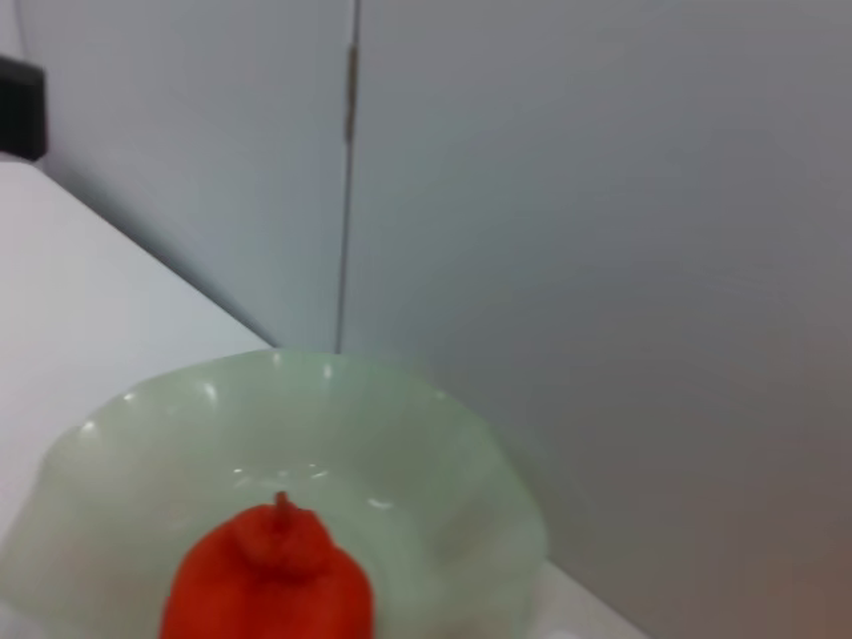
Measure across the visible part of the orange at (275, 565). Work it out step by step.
Real span ≈ 7.2 cm
Edge pixels: (180, 565), (358, 565)
Apparent span = 358 - 180 = 178 px
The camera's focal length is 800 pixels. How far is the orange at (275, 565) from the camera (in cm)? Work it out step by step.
Depth = focal length · real span / apparent span = 800 · 7.2 / 178 = 32.4 cm
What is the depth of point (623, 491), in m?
0.352
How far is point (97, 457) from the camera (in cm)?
37.4
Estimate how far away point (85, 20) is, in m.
0.548
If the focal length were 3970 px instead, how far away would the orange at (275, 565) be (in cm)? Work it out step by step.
Depth = focal length · real span / apparent span = 3970 · 7.2 / 178 = 160.6 cm
